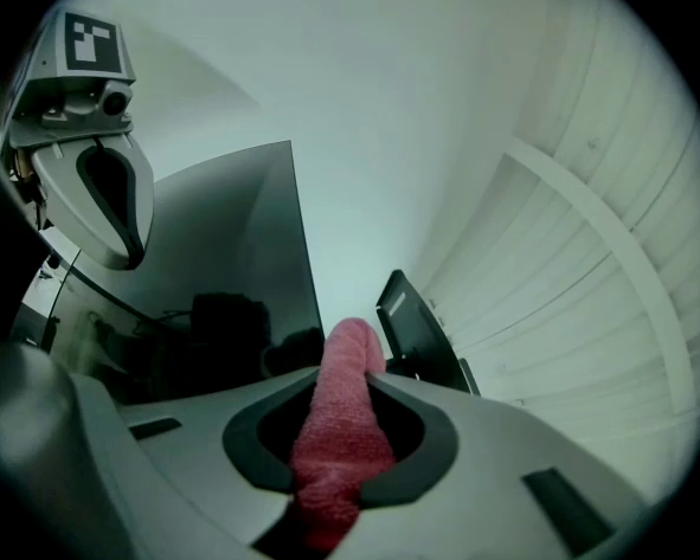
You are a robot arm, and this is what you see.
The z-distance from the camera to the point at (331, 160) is 58.5 cm.
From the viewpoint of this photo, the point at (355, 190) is 71.9 cm away.
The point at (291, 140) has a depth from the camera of 49.0 cm.
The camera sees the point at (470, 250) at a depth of 123.9 cm.
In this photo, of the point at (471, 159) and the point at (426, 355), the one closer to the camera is the point at (426, 355).
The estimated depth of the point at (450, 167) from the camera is 69.9 cm.
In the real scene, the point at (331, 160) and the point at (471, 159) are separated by 67.1 cm, point to point.
